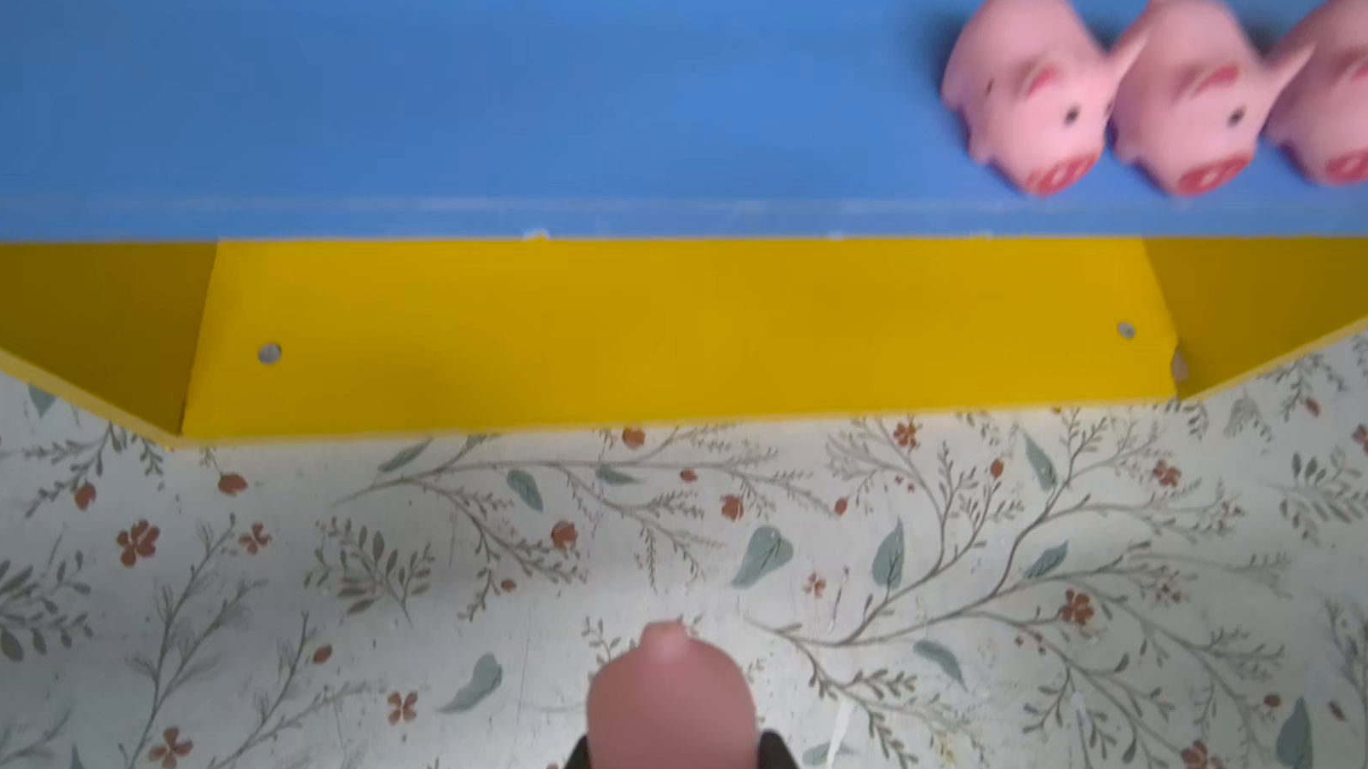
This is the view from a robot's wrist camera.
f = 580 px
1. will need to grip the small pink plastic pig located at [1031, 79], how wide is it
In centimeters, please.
4.2 centimeters
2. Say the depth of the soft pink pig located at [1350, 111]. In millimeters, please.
153 millimeters
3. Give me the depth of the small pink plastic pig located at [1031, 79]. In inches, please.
5.3 inches
